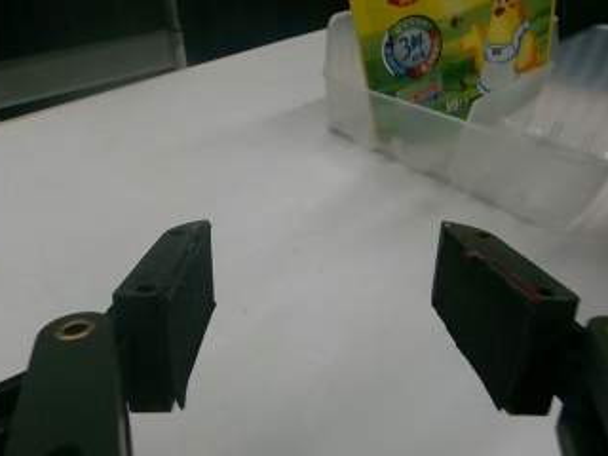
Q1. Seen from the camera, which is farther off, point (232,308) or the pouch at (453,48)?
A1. the pouch at (453,48)

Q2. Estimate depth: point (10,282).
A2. ~0.229 metres

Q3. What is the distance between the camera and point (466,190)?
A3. ~0.302 metres

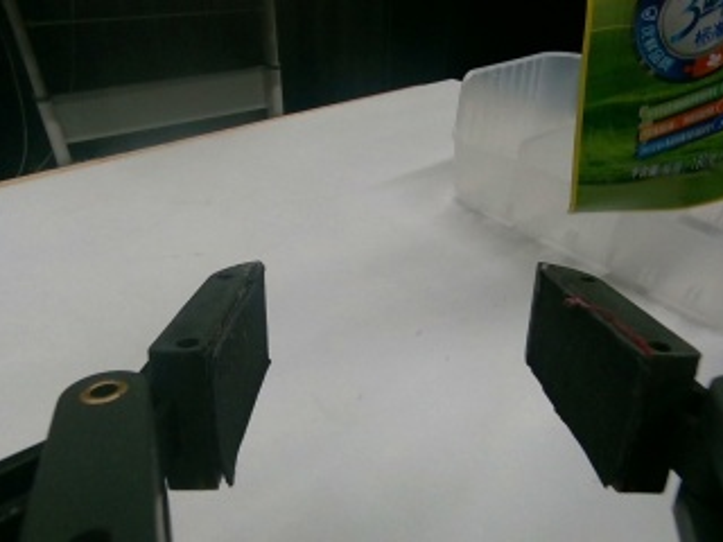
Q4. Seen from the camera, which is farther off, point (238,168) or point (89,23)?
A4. point (89,23)

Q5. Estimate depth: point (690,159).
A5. ~0.218 metres

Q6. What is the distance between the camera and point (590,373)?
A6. ~0.084 metres

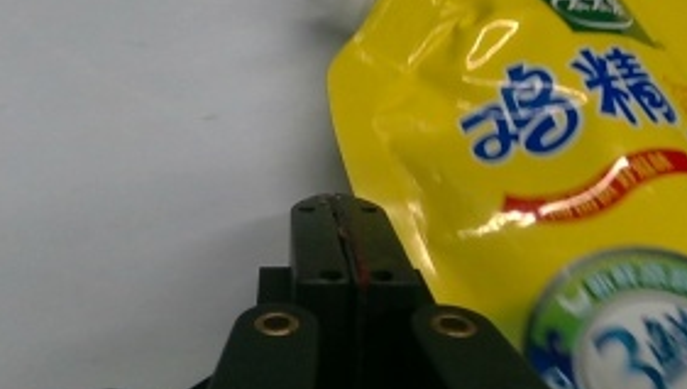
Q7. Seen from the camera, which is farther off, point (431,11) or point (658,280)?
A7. point (431,11)

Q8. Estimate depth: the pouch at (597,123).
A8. ~0.097 metres

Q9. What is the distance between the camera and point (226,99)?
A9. ~0.134 metres

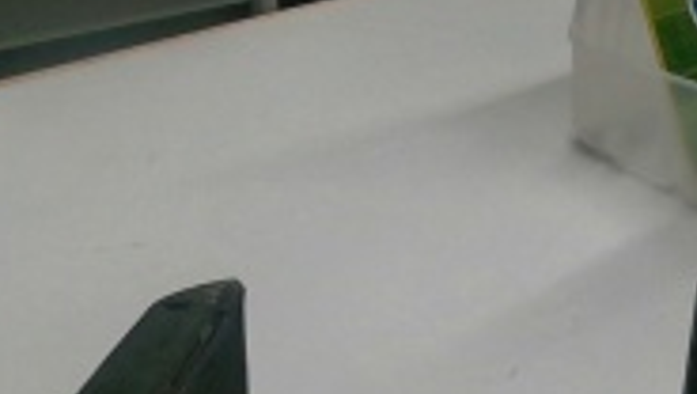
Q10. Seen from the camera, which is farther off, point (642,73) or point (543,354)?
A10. point (642,73)

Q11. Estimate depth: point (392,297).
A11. ~0.289 metres

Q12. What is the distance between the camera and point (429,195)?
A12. ~0.349 metres

